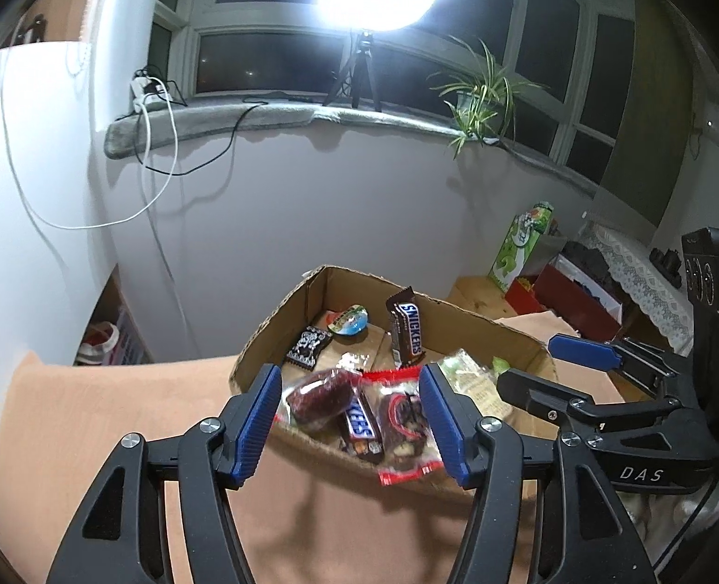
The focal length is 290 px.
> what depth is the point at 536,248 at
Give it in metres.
0.748 m
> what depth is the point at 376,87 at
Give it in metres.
0.498 m
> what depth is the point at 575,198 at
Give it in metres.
0.820 m
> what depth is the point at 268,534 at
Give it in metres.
0.140 m
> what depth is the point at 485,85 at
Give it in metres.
0.480 m
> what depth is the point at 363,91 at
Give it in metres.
0.528 m
